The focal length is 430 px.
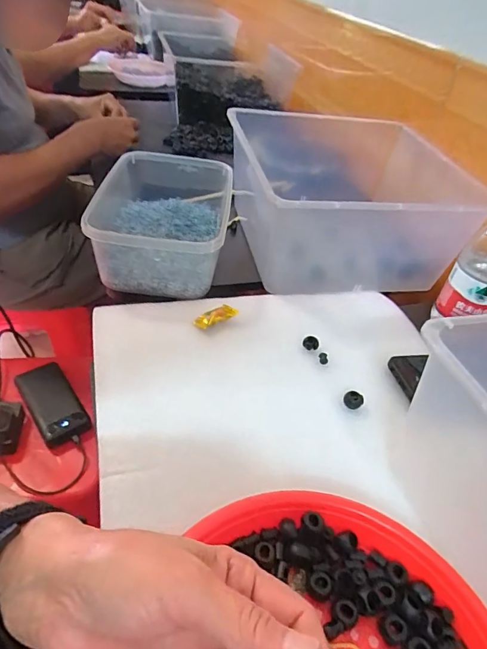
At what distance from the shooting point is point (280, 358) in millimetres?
466

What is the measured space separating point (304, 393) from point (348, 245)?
30.2cm

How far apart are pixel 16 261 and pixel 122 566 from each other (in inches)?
30.78

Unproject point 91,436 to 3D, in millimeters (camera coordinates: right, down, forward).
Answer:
(-239, 175, 670)

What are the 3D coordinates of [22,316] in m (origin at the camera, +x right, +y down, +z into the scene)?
(-0.503, -0.018, 0.975)

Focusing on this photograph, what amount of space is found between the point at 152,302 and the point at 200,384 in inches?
5.43

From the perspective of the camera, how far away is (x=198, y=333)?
478 millimetres

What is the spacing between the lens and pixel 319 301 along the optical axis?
55.6 cm

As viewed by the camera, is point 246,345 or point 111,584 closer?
point 111,584

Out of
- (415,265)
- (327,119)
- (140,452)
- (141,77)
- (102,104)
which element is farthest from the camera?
(141,77)

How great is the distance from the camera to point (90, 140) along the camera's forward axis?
0.733 metres

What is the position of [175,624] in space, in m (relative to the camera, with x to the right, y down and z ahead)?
(-0.028, 0.122, 0.174)

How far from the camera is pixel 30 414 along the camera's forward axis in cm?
67.8

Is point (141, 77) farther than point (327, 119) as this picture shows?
Yes

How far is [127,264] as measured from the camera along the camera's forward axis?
20.78 inches

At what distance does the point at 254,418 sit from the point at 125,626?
24.3 cm

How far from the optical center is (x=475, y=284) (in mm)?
487

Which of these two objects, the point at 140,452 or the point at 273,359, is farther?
the point at 273,359

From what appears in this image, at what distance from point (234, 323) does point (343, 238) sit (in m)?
0.253

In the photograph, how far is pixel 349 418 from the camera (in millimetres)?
413

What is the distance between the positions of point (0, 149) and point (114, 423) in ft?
1.746

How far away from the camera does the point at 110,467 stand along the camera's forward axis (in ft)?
1.147

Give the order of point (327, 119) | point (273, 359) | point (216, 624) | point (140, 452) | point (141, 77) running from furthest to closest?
point (141, 77) → point (327, 119) → point (273, 359) → point (140, 452) → point (216, 624)
